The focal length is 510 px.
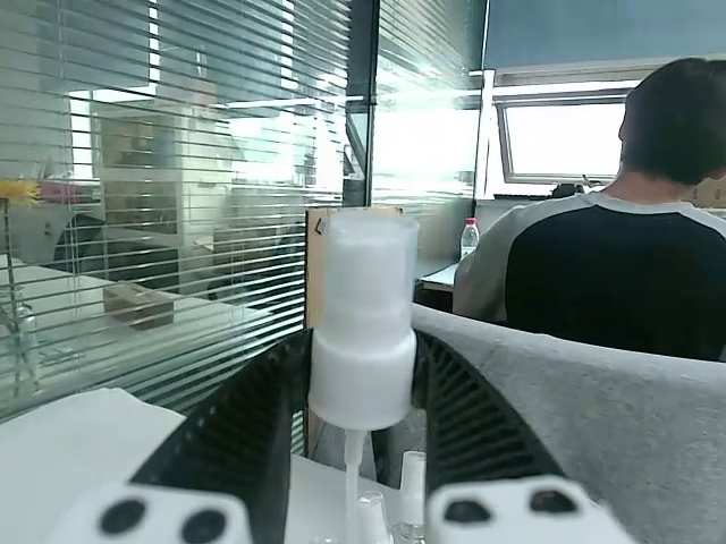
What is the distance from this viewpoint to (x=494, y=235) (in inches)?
33.66

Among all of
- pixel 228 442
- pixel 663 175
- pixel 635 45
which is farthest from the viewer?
pixel 635 45

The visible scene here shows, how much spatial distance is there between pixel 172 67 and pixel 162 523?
1.022m

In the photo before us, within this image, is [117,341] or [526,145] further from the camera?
[526,145]

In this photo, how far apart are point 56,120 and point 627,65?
87.40 inches

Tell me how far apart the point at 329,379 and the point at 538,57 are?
2534 mm

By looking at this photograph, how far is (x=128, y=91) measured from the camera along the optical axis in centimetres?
87.4

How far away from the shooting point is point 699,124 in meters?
0.716

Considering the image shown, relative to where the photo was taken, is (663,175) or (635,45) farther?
(635,45)

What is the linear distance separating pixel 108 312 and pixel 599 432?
76.9 centimetres

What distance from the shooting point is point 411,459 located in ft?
1.209

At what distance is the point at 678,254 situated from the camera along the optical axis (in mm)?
715

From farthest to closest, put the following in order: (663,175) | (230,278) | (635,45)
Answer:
(635,45) > (230,278) > (663,175)

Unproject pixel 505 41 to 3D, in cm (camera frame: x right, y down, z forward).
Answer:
(61.2, -106.5, 236.4)

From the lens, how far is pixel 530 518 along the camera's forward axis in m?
0.071

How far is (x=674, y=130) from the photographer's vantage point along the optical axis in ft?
2.387

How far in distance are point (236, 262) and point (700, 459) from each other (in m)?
0.897

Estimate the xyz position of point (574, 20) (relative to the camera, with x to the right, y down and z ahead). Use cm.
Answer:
(88.9, -110.6, 225.6)

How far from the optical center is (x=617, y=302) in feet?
2.411

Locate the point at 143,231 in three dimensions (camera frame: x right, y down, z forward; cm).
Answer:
(-40.8, -7.3, 91.5)

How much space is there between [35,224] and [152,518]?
839mm

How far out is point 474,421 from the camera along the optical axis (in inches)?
3.74
